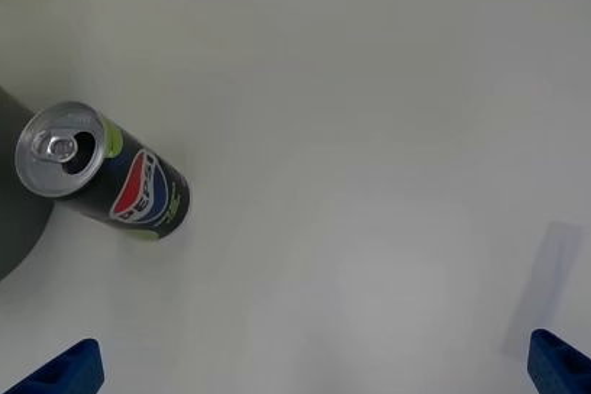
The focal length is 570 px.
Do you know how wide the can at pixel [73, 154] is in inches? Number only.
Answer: 2.0
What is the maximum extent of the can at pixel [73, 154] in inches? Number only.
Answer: 4.3
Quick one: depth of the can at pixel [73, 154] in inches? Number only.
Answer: 11.3
